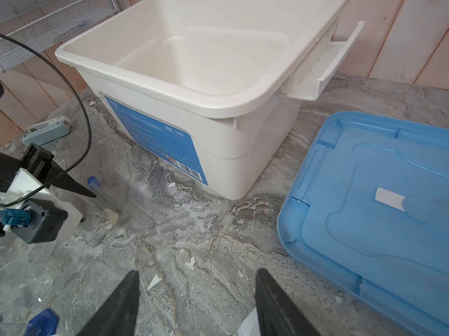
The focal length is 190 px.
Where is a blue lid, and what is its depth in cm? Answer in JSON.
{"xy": [382, 220], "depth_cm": 21.7}
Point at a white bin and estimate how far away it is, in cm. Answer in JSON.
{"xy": [201, 72], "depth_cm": 41.2}
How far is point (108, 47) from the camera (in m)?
0.329
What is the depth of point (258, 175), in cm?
27.2
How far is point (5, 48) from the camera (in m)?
0.410
